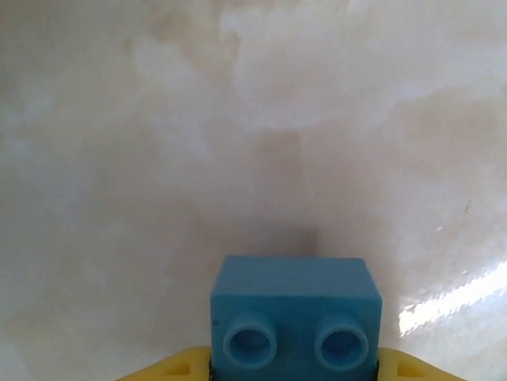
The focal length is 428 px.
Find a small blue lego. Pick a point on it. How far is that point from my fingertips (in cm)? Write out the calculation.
Where the fingertips would meet: pixel (293, 374), depth ~ 9.4 cm
Small blue lego: pixel (295, 318), depth ~ 7.7 cm
Forward = object depth - fingertip depth = 7.7 - 9.4 = -1.7 cm
Right of the fingertips ~ 0.0 cm
Down from the fingertips ~ -1.6 cm
Distance = sqrt(forward**2 + right**2 + down**2) = sqrt((-1.7)**2 + 0.0**2 + (-1.6)**2) = 2.3 cm
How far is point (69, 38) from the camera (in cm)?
10.0
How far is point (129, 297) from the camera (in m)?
0.112
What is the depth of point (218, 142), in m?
0.104
